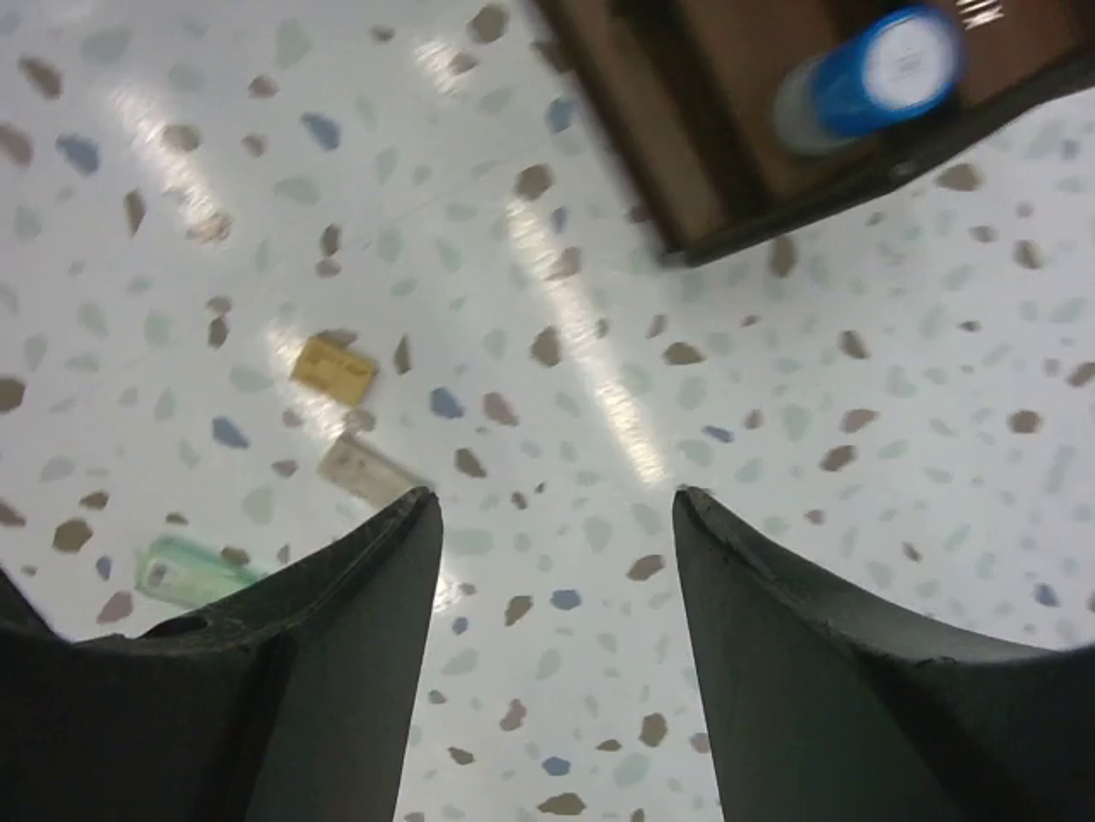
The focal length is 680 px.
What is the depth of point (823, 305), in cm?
34.6
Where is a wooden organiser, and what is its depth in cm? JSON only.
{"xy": [681, 76], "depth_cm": 26.9}
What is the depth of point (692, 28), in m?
0.233
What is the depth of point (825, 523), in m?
0.369
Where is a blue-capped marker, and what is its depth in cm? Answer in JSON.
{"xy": [899, 69], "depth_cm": 17.9}
